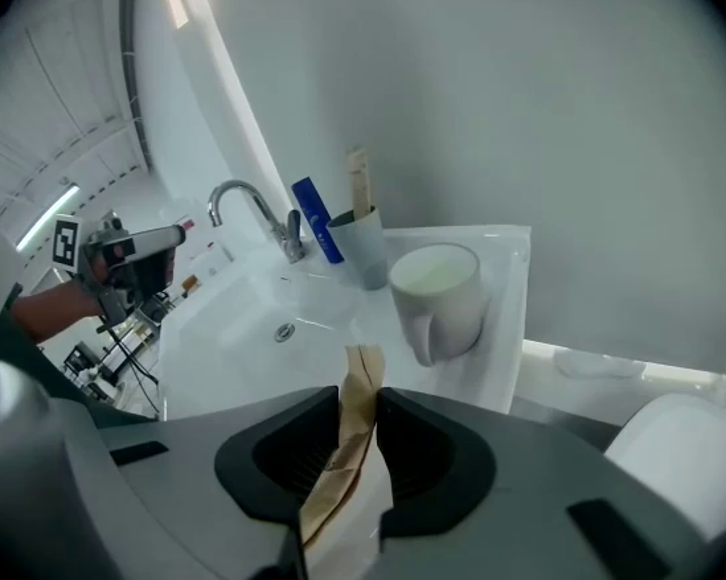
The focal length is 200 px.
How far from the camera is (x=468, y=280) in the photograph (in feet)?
0.47

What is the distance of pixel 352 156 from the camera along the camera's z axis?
0.839 feet

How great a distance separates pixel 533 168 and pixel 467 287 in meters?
0.30

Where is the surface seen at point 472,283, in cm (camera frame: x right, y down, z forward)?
(8.7, -0.5, 14.7)

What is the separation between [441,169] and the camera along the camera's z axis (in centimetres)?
34.4

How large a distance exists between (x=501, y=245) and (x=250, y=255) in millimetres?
846

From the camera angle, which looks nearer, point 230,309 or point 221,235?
point 230,309

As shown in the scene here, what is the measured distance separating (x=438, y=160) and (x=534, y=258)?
28.0 centimetres

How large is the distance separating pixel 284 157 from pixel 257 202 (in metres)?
0.27

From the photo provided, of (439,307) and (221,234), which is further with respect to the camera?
(221,234)

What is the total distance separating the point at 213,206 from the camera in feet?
1.08

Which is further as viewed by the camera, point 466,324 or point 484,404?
point 466,324

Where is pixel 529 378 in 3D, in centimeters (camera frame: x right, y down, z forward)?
(46.0, 24.8, 43.3)

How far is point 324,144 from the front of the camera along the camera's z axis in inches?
17.84

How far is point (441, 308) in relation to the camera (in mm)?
148

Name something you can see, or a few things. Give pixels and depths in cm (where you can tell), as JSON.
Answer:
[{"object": "cup", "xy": [439, 293], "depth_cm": 14.2}, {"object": "wrapped toothbrush", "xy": [340, 463]}, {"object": "counter", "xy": [504, 301], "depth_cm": 18.7}]

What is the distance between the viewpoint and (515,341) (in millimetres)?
151

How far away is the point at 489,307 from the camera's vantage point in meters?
0.20
